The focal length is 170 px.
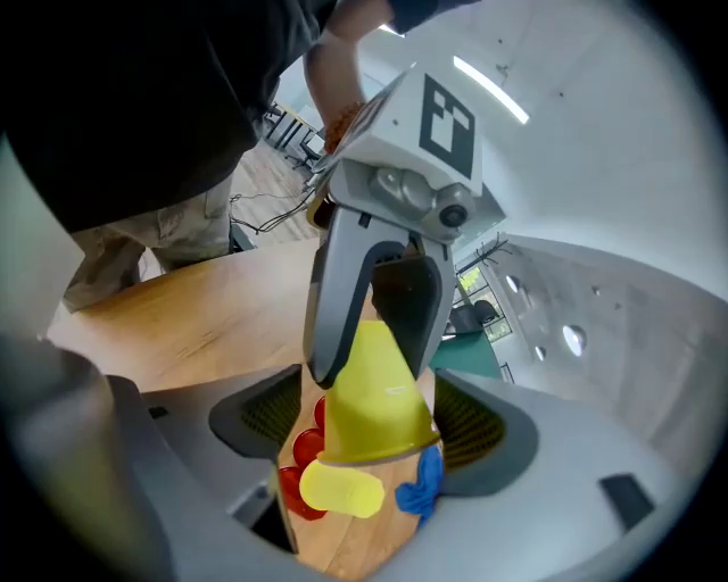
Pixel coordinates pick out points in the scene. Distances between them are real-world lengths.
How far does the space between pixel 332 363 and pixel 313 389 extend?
0.257 metres

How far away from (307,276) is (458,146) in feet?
1.384

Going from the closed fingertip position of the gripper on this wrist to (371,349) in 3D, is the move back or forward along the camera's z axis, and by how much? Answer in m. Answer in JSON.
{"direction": "back", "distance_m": 0.033}

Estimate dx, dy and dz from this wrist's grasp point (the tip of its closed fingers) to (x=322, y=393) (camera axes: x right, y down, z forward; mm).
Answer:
(-79, 154, 192)

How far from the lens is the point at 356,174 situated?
0.099 metres

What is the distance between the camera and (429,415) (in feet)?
0.167

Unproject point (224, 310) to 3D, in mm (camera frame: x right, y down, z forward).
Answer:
(-248, 40, 249)

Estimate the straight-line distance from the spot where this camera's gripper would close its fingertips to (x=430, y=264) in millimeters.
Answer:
94

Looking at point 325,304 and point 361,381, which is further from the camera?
point 325,304

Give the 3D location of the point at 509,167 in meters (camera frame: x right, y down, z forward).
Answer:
(2.338, -1.977, 1.966)

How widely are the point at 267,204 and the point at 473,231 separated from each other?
345.3 centimetres

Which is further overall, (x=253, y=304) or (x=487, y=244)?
(x=487, y=244)

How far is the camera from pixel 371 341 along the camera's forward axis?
77 millimetres

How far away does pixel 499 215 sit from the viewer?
253.7 cm

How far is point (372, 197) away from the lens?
0.103 m

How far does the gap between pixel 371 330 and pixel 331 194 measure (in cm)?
8.4

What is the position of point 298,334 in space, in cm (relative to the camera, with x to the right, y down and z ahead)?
(-14.1, 9.8, 33.8)

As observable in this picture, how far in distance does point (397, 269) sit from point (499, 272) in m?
5.649

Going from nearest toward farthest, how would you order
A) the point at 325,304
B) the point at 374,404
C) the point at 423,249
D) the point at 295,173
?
the point at 374,404, the point at 325,304, the point at 423,249, the point at 295,173

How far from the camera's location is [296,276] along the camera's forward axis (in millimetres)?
414

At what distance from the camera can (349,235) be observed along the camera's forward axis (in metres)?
0.101

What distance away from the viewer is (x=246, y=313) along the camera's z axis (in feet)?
0.911

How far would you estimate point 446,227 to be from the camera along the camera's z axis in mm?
116

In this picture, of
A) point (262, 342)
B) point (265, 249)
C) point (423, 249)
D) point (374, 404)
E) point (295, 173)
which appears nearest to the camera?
point (374, 404)

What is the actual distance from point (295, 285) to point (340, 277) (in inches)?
13.29

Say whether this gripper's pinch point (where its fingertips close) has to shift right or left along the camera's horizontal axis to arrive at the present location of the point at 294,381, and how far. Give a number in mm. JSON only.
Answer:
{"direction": "left", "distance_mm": 21}
